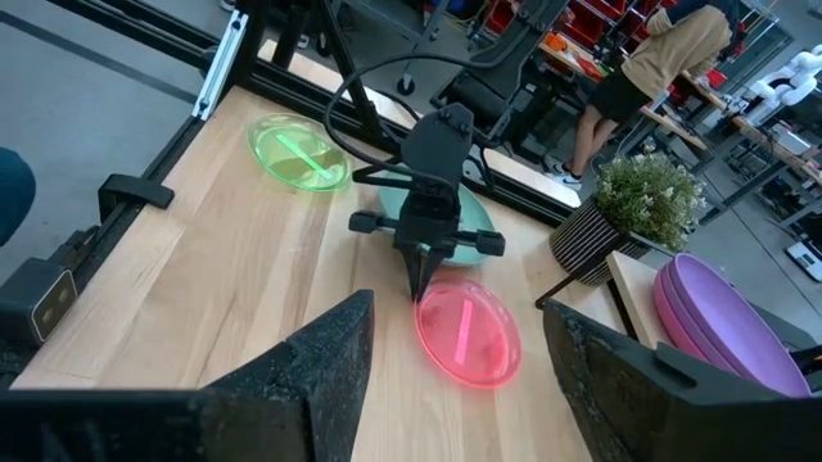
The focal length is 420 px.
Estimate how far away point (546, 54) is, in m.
2.74
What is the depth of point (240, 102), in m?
0.60
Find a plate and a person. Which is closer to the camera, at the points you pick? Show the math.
Plate: pixel (469, 335), depth: about 51.9 cm
Person: pixel (649, 58), depth: about 256.3 cm
Comparison: 51.9 < 256.3
Answer: plate
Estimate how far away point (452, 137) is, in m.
0.39
